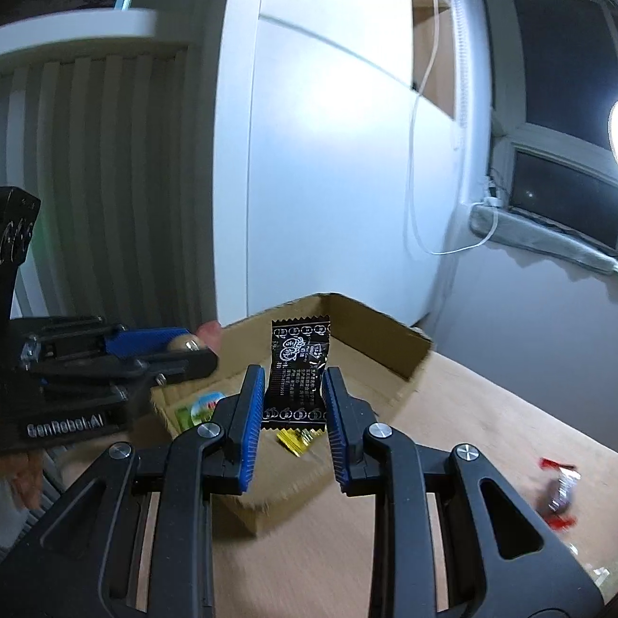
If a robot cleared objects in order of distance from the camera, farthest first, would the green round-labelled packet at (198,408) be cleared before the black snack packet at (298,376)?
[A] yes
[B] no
A

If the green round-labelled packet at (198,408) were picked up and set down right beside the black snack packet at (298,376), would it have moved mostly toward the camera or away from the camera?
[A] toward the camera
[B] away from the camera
A

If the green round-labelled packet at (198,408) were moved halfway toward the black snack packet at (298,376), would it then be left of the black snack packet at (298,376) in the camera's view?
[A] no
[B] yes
B

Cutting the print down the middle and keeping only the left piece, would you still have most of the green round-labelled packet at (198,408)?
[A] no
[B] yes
B

